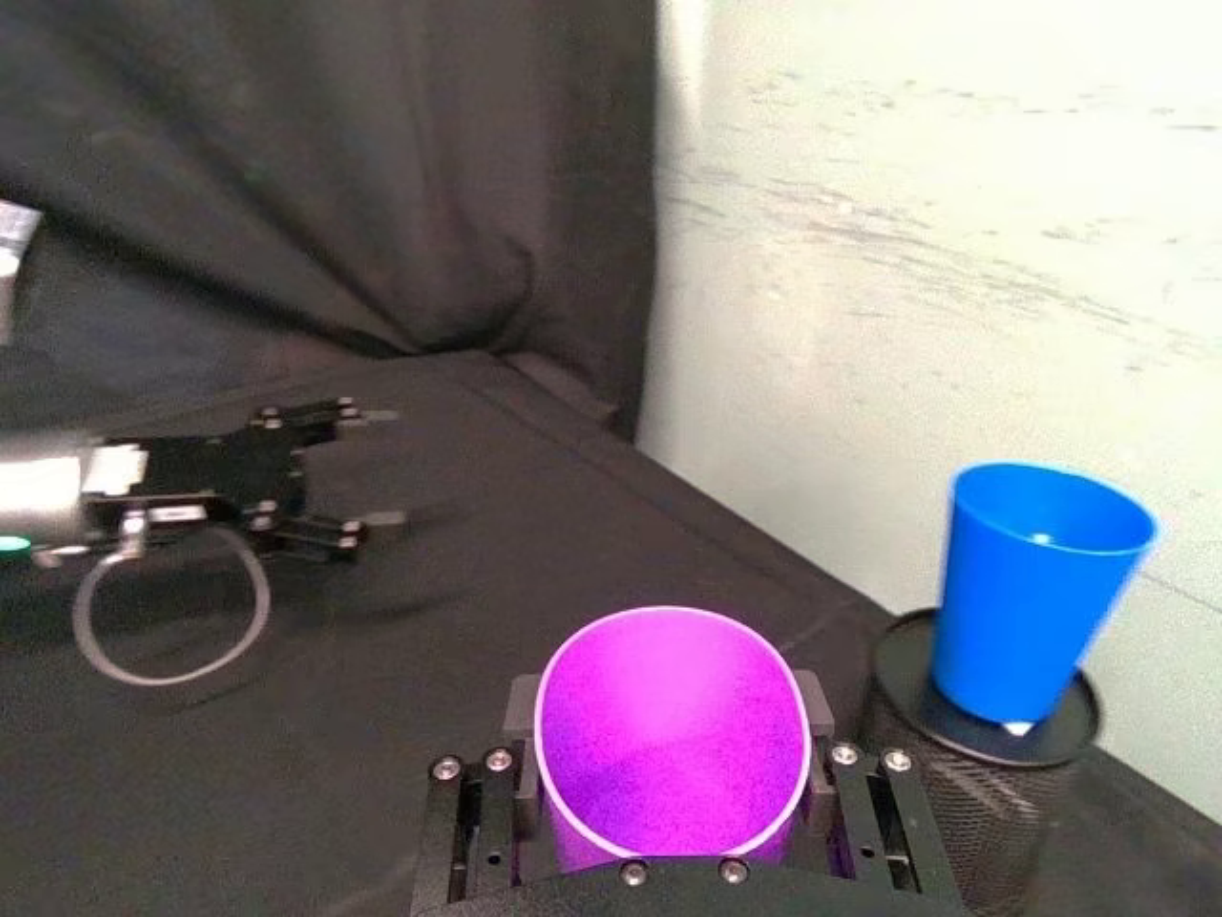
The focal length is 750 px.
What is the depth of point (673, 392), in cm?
108.1
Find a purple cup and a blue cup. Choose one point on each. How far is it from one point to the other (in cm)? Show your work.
Purple cup: pixel (673, 730), depth: about 16.9 cm
Blue cup: pixel (1024, 650), depth: about 25.1 cm
Gap in the image plane: about 12.5 cm
Depth gap = 25.1 - 16.9 = 8.2 cm
Straight-line distance = sqrt(gap in the image plane^2 + depth gap^2) = sqrt(12.5^2 + 8.2^2) = 14.9 cm
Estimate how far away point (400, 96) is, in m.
0.691
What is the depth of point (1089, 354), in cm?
58.6
